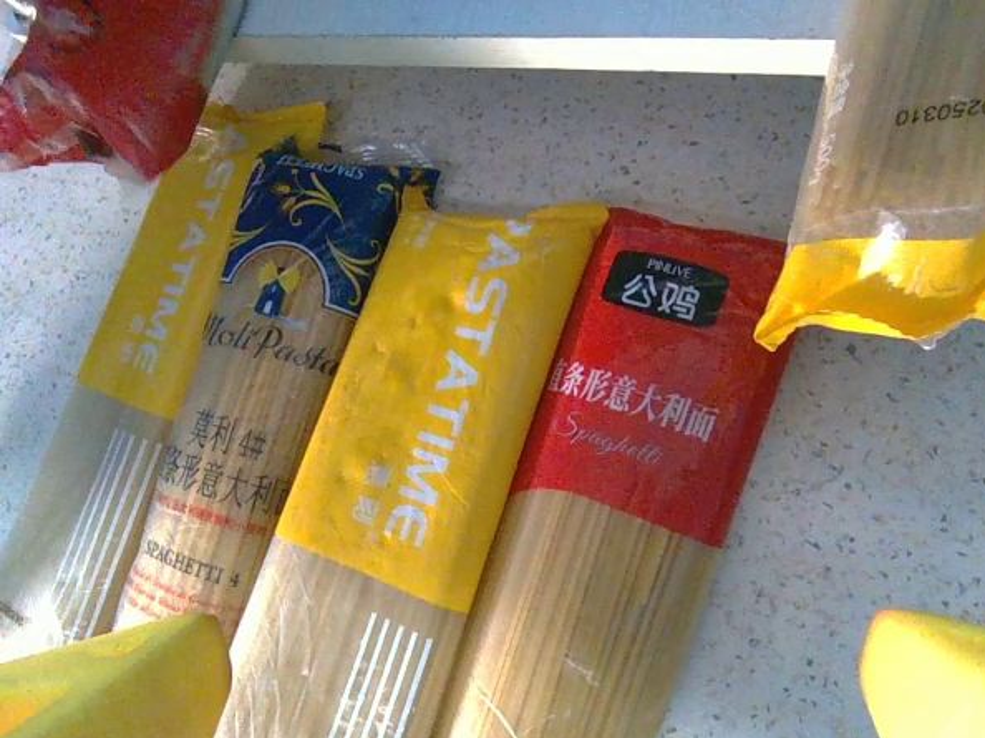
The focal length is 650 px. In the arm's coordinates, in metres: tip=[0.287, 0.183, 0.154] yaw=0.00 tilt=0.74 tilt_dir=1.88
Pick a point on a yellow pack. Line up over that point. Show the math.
Yellow pack: pixel (407, 471)
Spot straight below the gripper: (645, 600)
Gap right in the image: about -0.083 m
Gap up in the image: about 0.045 m
Image right, in the arm's axes = (cos(yaw), sin(yaw)) = (cos(0.00), sin(0.00)) = (1.000, 0.000)
Image up, in the arm's axes = (-sin(yaw), cos(yaw)) = (0.000, 1.000)
Move = gap right * image right + gap up * image up = -0.083 * (1.000, 0.000) + 0.045 * (0.000, 1.000) = (-0.083, 0.045) m
Goal = tip + move = (0.287, 0.183) + (-0.083, 0.045) = (0.204, 0.228) m
Length of the move = sqrt((-0.083)^2 + 0.045^2) = 0.094 m
Lined up to begin with (within 0.02 m)? 0.094 >= 0.02, so no
